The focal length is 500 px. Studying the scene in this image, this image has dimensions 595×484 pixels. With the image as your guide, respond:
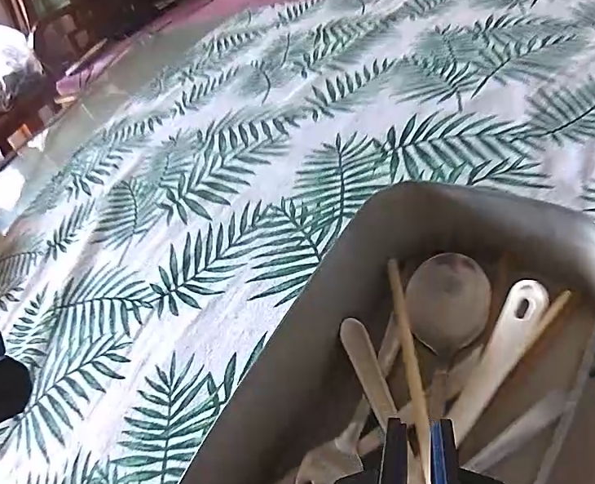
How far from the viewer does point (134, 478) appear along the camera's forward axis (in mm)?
251

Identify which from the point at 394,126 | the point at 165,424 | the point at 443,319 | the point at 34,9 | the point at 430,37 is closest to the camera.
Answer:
the point at 443,319

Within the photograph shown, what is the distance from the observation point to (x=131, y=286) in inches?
14.50

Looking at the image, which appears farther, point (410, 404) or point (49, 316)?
point (49, 316)

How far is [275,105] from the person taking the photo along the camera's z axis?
478 mm

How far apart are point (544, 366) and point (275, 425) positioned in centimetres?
12.5

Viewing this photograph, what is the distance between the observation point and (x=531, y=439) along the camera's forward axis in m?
0.182

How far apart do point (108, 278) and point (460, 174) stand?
0.278 metres

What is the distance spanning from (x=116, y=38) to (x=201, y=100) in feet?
4.035

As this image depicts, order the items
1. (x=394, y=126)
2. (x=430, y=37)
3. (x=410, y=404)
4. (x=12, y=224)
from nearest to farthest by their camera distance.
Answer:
(x=410, y=404), (x=394, y=126), (x=430, y=37), (x=12, y=224)

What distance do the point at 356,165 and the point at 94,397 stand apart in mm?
241

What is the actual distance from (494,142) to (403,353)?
0.604ft

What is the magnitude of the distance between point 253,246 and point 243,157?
0.113 metres

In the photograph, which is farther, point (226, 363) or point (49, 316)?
point (49, 316)

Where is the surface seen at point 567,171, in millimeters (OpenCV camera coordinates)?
(167, -49, 283)

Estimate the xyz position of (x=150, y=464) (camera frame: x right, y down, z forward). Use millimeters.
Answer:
(-88, 118, 253)

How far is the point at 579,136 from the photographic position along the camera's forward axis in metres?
0.303

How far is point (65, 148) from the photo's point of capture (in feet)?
2.164

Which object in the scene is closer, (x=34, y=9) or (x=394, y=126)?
(x=394, y=126)

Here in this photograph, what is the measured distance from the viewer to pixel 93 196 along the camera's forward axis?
50.6cm

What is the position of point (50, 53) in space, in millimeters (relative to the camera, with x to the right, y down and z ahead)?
(-890, -667, 1525)

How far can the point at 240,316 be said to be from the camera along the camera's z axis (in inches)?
11.86

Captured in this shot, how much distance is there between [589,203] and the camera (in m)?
0.259
